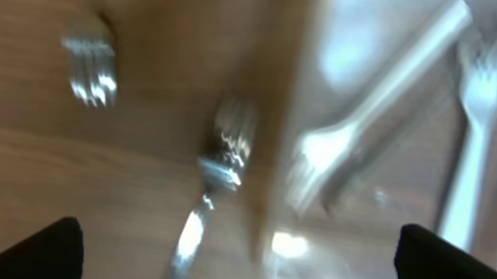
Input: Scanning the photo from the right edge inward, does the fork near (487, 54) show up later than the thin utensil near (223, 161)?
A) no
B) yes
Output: A)
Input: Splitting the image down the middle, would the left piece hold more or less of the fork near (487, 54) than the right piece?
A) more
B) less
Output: B)
